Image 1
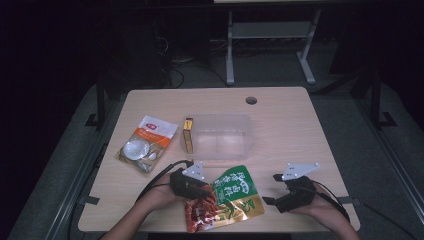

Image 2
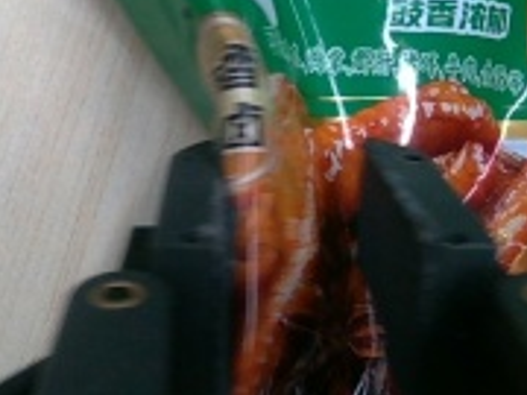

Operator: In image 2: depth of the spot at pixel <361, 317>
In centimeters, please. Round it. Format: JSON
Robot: {"estimate_cm": 9}
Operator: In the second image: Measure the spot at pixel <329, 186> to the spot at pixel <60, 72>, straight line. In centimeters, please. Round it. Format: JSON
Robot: {"estimate_cm": 6}
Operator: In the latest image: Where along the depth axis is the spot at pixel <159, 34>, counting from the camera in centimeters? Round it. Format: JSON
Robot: {"estimate_cm": 11}
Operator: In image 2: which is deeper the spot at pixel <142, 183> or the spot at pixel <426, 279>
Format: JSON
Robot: {"estimate": "spot at pixel <142, 183>"}
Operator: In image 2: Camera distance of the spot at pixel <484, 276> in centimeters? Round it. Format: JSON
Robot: {"estimate_cm": 7}
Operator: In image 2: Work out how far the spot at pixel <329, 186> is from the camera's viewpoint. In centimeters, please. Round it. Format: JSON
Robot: {"estimate_cm": 9}
